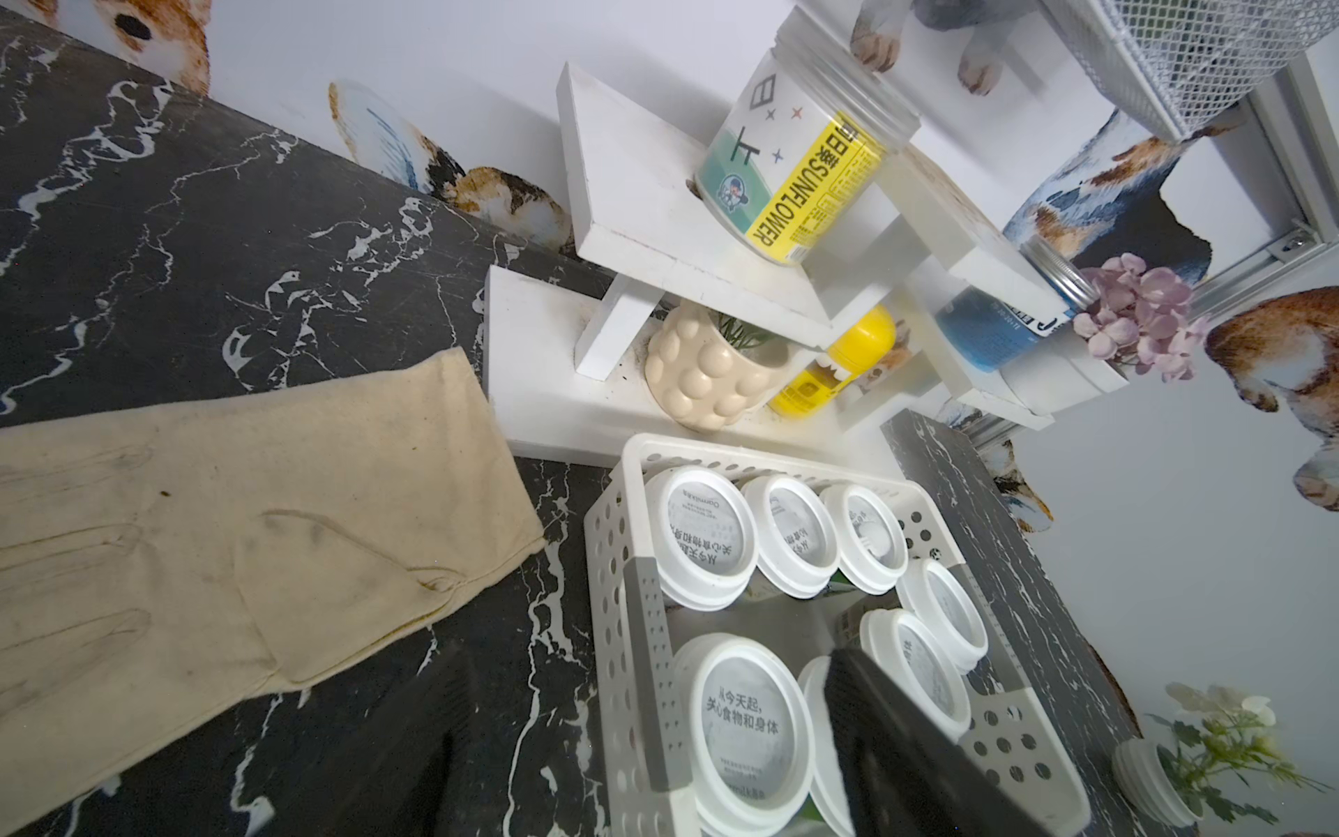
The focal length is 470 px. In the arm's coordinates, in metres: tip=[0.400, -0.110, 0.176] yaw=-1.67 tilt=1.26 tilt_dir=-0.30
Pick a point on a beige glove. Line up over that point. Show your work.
Beige glove: at (252, 564)
Going straight down, the gripper lands at: (458, 772)
Error right in the picture ≈ -0.100 m
Error up in the picture ≈ 0.058 m
Picture right, in the arm's axes = (cos(yaw), sin(yaw)) = (cos(-1.67), sin(-1.67)) = (-0.099, -0.995)
Picture up, in the arm's axes = (-sin(yaw), cos(yaw)) = (0.995, -0.099)
Move = error right × picture right + error up × picture up = -0.100 × (-0.099, -0.995) + 0.058 × (0.995, -0.099) = (0.068, 0.094) m
Target = tip + move = (0.400, -0.110) + (0.068, 0.094) = (0.468, -0.016) m
Distance to move = √(0.068² + 0.094²) = 0.116 m
Lined up already (within 0.02 m)? 0.116 ≥ 0.02, so no
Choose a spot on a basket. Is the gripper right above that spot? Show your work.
Basket: at (623, 580)
Going straight down, the gripper lands at: (458, 772)
Error right in the picture ≈ 0.049 m
Error up in the picture ≈ 0.071 m
Picture right, in the arm's axes = (cos(yaw), sin(yaw)) = (cos(-1.67), sin(-1.67)) = (-0.099, -0.995)
Picture up, in the arm's axes = (-sin(yaw), cos(yaw)) = (0.995, -0.099)
Move = error right × picture right + error up × picture up = 0.049 × (-0.099, -0.995) + 0.071 × (0.995, -0.099) = (0.066, -0.056) m
Target = tip + move = (0.400, -0.110) + (0.066, -0.056) = (0.466, -0.166) m
Distance to move = √(0.066² + (-0.056)²) = 0.087 m
Lined up (within 0.02 m)? 0.087 ≥ 0.02, so no
